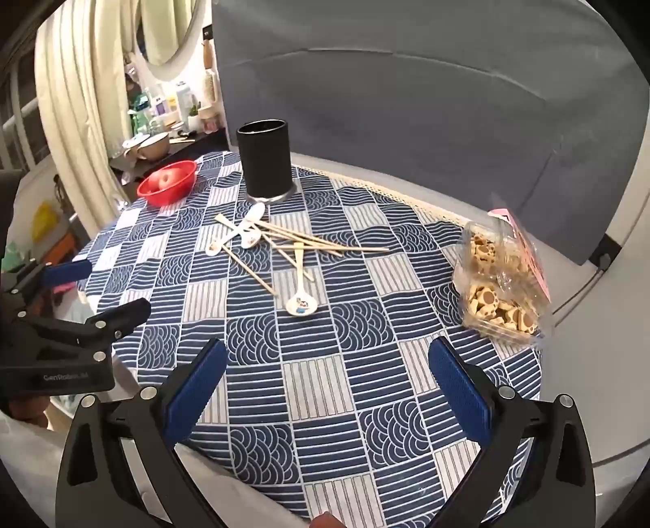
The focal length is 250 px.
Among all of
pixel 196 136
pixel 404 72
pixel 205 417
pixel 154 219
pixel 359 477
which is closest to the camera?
pixel 359 477

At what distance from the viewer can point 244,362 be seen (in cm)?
28.5

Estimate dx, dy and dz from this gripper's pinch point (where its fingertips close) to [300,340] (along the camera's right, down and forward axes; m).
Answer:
(-0.032, 0.053, 0.177)

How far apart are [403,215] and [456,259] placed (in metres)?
0.144

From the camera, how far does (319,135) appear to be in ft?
1.949

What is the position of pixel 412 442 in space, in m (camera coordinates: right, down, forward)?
(0.098, 0.191, 0.216)

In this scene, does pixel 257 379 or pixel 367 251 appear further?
pixel 367 251

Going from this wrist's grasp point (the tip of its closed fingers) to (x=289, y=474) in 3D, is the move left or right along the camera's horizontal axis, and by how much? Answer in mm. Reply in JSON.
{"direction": "left", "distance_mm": 38}

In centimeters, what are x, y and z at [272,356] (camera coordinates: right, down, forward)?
(-6.4, 10.7, 29.2)

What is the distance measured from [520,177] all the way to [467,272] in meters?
0.275

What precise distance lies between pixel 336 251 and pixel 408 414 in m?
0.272

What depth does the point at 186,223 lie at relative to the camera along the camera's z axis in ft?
1.564

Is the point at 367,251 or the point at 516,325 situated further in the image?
the point at 367,251

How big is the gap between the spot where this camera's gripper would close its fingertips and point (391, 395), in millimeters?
184

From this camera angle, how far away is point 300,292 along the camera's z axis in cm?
34.8

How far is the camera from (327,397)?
257 mm

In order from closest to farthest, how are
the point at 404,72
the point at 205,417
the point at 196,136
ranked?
the point at 205,417 < the point at 404,72 < the point at 196,136

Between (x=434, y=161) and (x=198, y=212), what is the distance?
540mm

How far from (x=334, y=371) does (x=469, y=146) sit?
1.602 feet

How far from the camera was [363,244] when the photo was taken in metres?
0.416

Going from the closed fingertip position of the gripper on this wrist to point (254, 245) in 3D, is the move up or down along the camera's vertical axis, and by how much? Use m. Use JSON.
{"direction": "up", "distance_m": 0.077}

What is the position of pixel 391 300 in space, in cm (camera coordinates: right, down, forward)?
(9.5, 4.4, 34.3)

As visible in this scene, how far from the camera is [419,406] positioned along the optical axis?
9.61 inches

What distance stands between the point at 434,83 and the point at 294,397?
0.579m

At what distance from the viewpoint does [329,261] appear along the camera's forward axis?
398mm

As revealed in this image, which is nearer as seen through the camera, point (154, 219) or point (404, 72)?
point (404, 72)

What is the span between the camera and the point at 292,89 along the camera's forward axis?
52.8 cm
